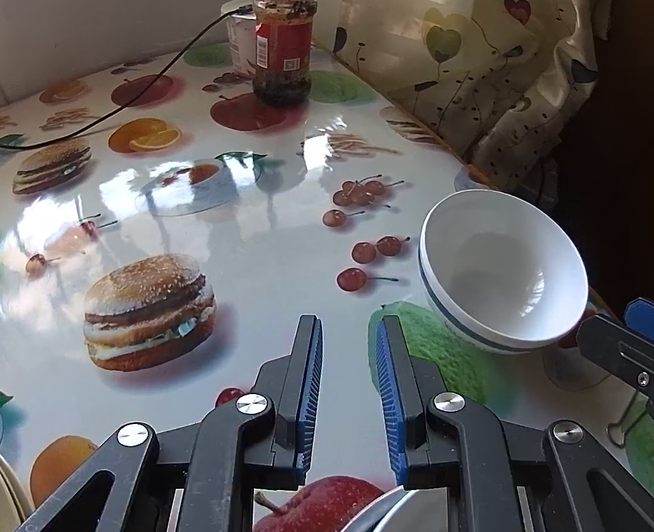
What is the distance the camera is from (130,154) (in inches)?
13.09

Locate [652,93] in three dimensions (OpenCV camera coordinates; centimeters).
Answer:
(71.3, -35.9, 56.7)

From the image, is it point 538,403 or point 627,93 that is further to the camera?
point 627,93

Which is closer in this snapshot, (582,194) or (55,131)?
(55,131)

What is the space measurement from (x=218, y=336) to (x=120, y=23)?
1.554 feet

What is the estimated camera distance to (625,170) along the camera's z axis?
0.697 meters

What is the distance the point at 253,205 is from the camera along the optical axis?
0.992 feet

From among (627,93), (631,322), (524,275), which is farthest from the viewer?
(627,93)

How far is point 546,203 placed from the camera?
649 millimetres

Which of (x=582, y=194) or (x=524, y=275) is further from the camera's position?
(x=582, y=194)

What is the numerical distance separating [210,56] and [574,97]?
21.18 inches

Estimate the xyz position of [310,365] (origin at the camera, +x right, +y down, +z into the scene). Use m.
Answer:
(-0.004, 0.026, 0.099)

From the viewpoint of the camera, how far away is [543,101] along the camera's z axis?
468mm

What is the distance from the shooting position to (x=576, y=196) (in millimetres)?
839

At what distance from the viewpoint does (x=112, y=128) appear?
35.7 cm

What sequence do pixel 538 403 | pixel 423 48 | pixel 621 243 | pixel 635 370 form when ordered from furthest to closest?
pixel 621 243 > pixel 423 48 > pixel 538 403 > pixel 635 370

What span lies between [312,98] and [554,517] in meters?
0.436

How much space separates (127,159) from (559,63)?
0.579 m

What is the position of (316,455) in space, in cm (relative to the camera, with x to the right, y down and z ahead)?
(-0.7, 10.3, 19.5)

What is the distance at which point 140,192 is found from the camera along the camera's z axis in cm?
30.2

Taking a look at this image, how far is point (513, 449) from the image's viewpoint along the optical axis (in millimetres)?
69

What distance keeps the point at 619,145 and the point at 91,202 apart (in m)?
0.996

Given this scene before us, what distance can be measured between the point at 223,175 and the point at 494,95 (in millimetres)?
429
